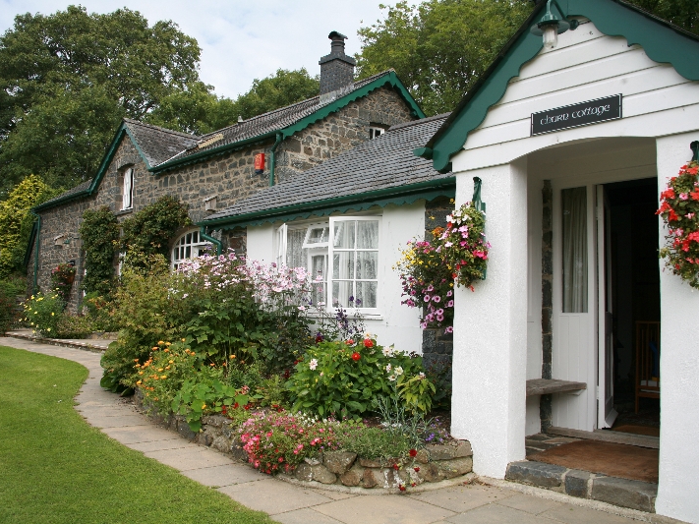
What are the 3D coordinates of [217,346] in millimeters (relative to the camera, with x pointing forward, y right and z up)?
(8411, -1817, -1167)

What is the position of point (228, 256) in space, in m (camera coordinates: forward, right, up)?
(10.24, -2.03, 0.10)

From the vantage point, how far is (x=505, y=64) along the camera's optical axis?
5.50 m

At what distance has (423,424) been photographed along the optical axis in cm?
577

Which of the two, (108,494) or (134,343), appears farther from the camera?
(134,343)

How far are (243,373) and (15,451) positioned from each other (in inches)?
108

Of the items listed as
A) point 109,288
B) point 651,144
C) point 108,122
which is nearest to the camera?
point 651,144

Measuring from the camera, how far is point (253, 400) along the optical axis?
281 inches

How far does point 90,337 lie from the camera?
53.8 feet

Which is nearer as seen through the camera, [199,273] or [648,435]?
[648,435]

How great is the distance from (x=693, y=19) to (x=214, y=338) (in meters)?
14.8

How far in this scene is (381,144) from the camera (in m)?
12.4

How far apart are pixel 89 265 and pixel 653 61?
18.0m

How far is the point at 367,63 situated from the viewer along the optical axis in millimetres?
30410

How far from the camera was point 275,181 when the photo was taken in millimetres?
12797

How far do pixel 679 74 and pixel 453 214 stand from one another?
7.04 ft

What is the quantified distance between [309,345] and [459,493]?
357 centimetres

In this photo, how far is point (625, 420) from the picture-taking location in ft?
22.2

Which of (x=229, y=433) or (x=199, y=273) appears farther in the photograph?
(x=199, y=273)

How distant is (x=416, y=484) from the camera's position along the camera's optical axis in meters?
5.24

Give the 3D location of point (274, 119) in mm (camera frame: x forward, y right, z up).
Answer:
(16400, -2011, 3844)

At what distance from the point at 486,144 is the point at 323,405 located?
3097mm

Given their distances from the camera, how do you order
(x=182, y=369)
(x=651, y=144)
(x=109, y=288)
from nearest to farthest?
(x=651, y=144), (x=182, y=369), (x=109, y=288)
